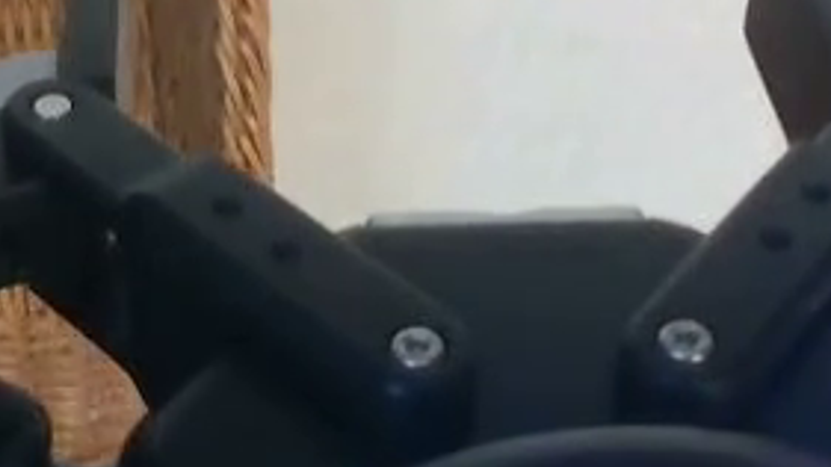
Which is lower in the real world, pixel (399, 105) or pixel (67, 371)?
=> pixel (399, 105)
